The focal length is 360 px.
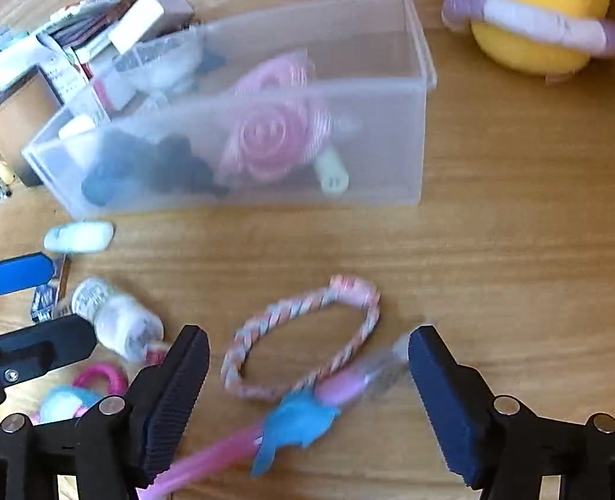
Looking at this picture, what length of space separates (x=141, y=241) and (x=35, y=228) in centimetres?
15.4

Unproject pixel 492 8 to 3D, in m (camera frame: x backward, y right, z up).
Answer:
(-0.181, 0.124, 0.161)

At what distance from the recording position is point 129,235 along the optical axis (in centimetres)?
22.4

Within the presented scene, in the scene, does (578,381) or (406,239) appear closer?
(578,381)

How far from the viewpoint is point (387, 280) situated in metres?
0.16

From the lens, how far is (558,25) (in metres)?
0.16

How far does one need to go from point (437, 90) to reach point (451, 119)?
45mm

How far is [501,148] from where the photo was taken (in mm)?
198

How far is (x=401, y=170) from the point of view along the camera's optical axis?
0.17 meters

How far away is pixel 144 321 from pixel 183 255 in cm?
6.0

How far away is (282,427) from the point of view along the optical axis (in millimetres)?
116

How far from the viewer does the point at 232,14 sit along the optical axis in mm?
348

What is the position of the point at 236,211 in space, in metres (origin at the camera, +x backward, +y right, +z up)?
(-0.213, -0.042, 0.023)

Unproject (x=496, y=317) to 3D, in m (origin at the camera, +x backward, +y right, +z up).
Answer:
(-0.137, 0.080, -0.029)

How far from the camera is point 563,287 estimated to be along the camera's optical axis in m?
0.14

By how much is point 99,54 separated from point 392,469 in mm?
434

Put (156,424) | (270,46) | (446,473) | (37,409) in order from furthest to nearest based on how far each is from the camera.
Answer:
(270,46) → (37,409) → (446,473) → (156,424)

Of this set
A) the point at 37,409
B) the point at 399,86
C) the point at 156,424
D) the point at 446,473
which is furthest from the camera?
the point at 37,409

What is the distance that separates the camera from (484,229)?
166 mm

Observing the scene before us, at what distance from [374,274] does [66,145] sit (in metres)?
0.19

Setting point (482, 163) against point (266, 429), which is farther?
point (482, 163)

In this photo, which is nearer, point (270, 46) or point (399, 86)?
point (399, 86)

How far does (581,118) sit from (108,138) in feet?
1.04
